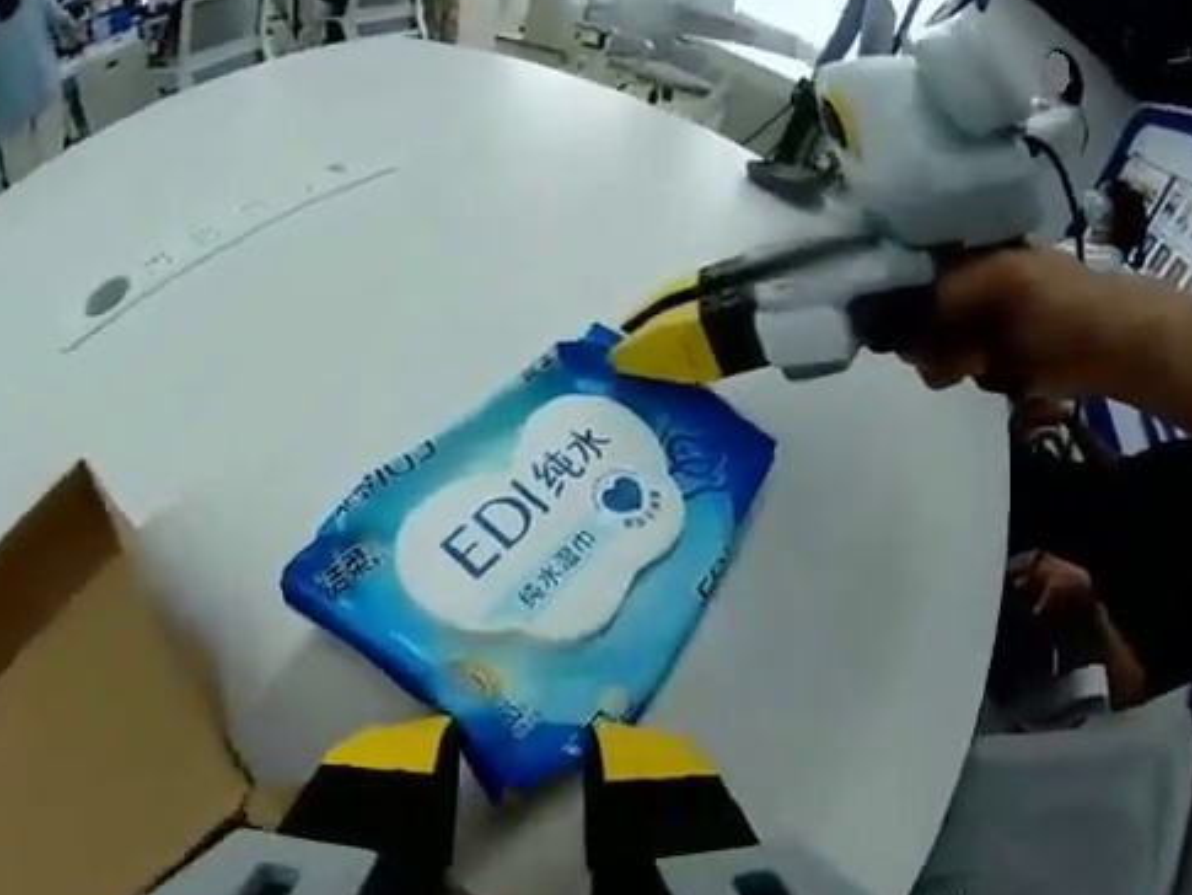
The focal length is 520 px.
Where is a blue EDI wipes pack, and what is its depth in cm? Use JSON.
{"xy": [524, 566], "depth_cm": 16.2}
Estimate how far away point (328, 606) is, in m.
0.149
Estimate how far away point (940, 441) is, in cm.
29.5
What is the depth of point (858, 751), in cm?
17.8
